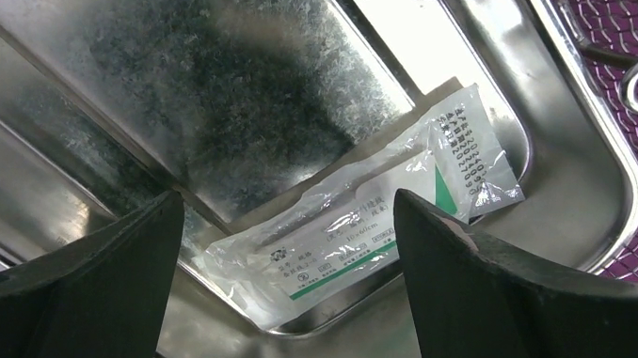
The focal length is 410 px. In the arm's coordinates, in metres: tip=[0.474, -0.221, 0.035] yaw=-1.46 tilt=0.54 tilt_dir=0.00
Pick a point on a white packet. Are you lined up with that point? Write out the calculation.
White packet: pixel (278, 267)
Going straight down, the gripper lands at: (285, 189)
Gap right in the image ≈ -0.003 m
Gap up in the image ≈ -0.035 m
Image right, in the arm's axes = (cos(yaw), sin(yaw)) = (cos(-1.46), sin(-1.46)) = (0.111, -0.994)
Image up, in the arm's axes = (-sin(yaw), cos(yaw)) = (0.994, 0.111)
Move = gap right * image right + gap up * image up = -0.003 * (0.111, -0.994) + (-0.035) * (0.994, 0.111) = (-0.035, -0.001) m
Target = tip + move = (0.474, -0.221) + (-0.035, -0.001) = (0.439, -0.222) m
Distance to move = sqrt((-0.035)^2 + (-0.001)^2) = 0.035 m
Lined up (within 0.02 m)? 0.035 >= 0.02, so no
